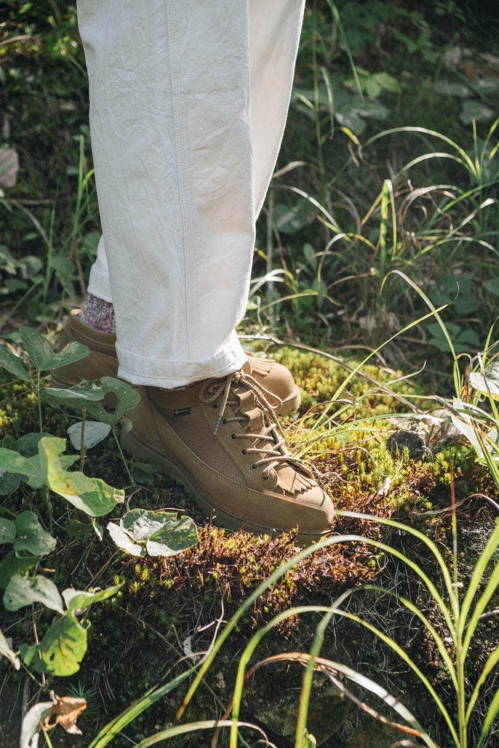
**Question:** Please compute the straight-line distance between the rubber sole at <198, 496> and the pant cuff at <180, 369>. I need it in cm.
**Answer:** That's roughly 17.5 cm.

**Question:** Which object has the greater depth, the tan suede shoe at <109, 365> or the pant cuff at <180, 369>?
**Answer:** I'd go with the tan suede shoe.

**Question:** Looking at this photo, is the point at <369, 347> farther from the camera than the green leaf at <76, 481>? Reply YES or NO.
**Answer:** YES.

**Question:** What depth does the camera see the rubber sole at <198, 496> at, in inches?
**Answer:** It's about 40.6 in away.

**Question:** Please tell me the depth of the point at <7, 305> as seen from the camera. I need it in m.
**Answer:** Its depth is about 1.512 m.

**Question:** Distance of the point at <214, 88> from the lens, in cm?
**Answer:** It's 85.9 cm away.

